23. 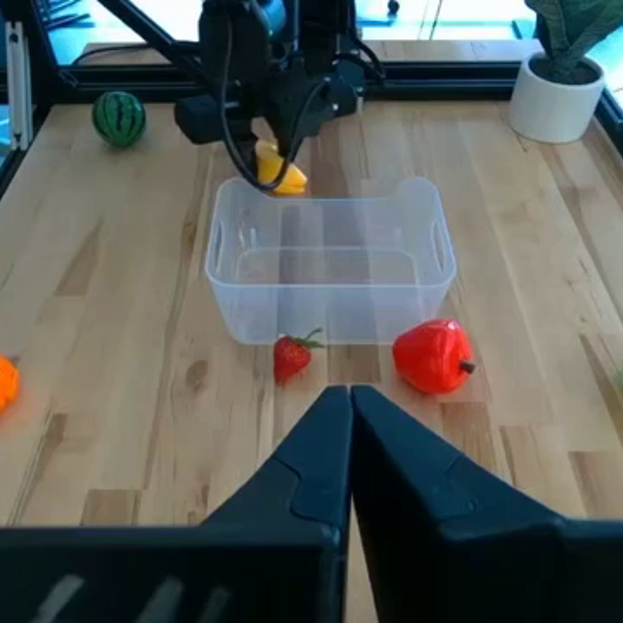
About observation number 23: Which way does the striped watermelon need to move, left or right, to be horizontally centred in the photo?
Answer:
right
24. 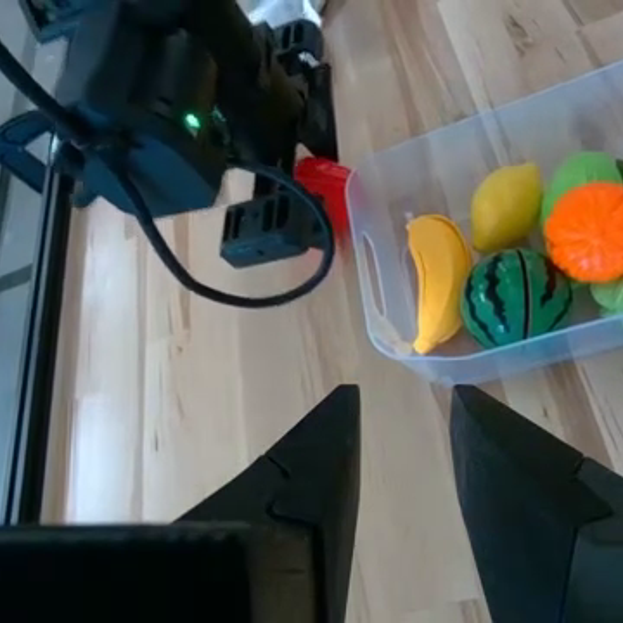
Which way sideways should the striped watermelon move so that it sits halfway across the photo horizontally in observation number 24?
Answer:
left
